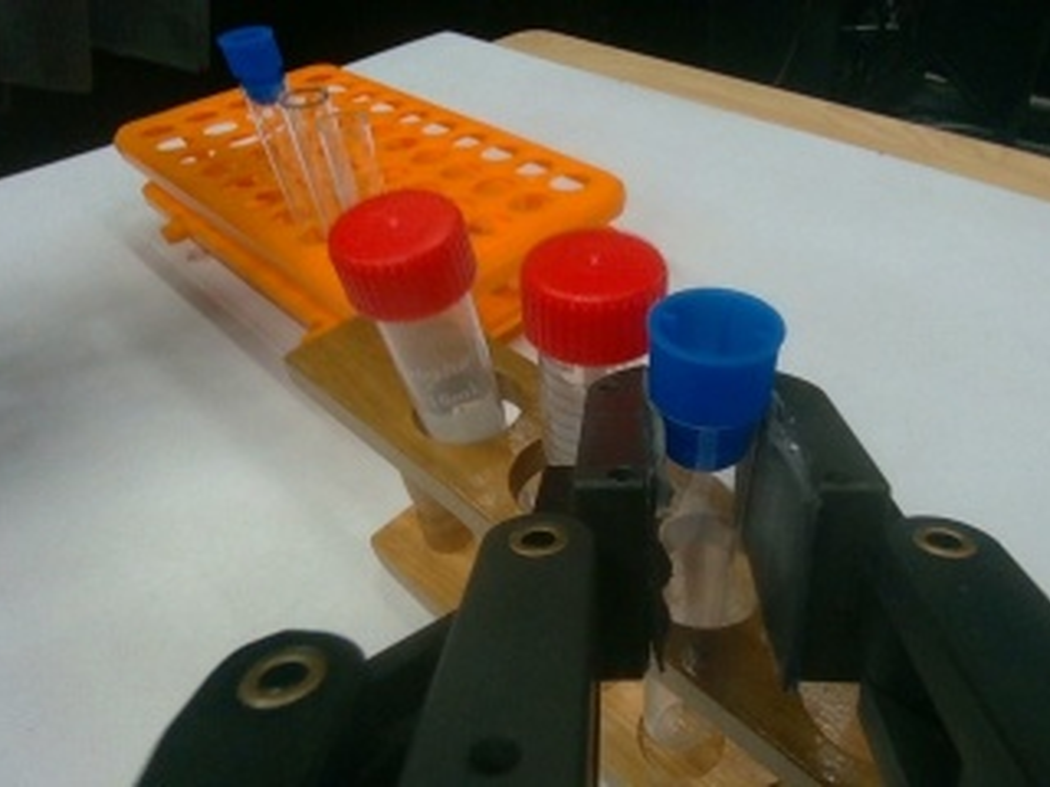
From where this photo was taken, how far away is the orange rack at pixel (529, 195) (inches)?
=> 11.4
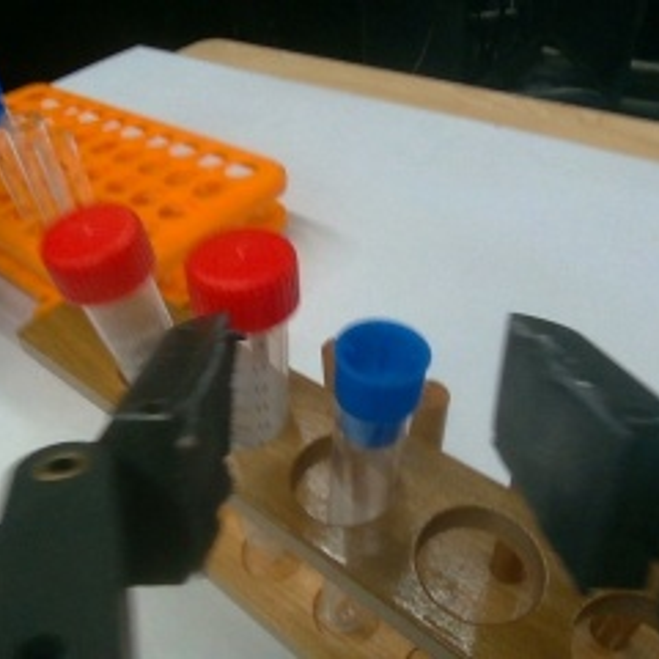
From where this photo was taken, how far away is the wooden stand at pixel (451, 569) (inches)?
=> 4.5
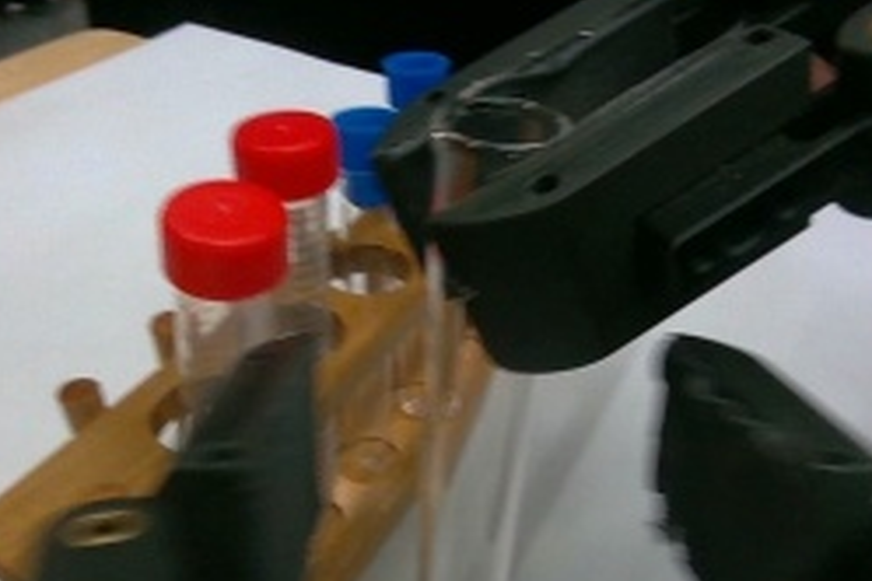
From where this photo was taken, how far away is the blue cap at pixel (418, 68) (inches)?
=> 7.5
